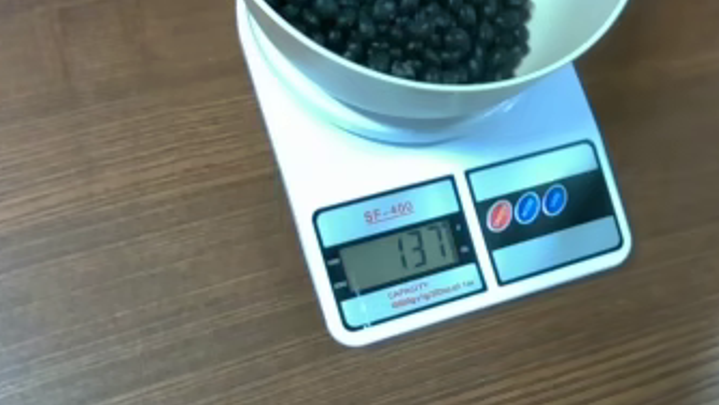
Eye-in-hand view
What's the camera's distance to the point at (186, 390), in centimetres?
30.2 cm
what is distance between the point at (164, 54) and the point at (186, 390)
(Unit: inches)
6.2 in
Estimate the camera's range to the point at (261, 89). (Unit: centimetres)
32.4 cm
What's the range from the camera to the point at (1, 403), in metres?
0.294 m
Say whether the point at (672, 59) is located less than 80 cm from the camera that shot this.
Yes
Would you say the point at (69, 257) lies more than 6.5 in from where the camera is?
Yes
